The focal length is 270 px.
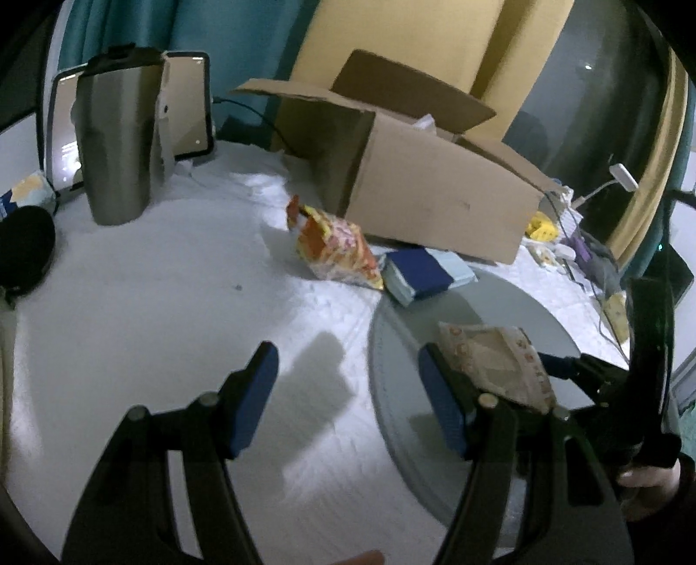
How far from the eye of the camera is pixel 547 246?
49.4 centimetres

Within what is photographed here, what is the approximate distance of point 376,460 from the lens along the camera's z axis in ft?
0.40

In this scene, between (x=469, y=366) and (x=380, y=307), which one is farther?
(x=380, y=307)

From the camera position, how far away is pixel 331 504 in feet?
0.32

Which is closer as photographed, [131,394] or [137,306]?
[131,394]

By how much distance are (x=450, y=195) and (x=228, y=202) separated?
22.3cm

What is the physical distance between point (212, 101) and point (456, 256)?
0.39 m

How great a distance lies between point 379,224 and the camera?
0.23 metres

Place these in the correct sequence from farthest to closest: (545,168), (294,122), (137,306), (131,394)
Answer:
(545,168) > (294,122) > (137,306) > (131,394)

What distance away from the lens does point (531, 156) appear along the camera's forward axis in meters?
0.74

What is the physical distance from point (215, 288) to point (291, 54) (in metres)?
0.42

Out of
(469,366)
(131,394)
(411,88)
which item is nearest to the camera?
(131,394)

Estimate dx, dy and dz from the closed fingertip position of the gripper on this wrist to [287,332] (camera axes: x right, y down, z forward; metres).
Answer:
(-0.038, -0.001, 0.036)

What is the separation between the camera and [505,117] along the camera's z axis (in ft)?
1.25

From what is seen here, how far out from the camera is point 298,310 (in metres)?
0.18

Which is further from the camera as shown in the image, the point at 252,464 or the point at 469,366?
the point at 469,366

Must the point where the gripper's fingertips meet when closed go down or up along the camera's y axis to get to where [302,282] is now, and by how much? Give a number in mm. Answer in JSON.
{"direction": "up", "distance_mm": 33}

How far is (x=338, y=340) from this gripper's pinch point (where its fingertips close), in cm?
4.4

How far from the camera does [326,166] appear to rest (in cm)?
29.0

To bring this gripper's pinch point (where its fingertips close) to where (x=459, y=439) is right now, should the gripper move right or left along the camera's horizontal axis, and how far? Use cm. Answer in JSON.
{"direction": "right", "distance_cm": 3.5}

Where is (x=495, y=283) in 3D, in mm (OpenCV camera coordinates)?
(186, 4, 296)

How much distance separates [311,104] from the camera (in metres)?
0.36

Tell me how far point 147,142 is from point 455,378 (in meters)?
0.28

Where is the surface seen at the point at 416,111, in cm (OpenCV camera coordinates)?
(11.7, -28.2, 37.0)

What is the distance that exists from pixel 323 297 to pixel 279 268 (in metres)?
0.04

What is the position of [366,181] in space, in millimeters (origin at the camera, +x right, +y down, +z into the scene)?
(16, -80, 209)

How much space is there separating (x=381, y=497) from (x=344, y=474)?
0.03 metres
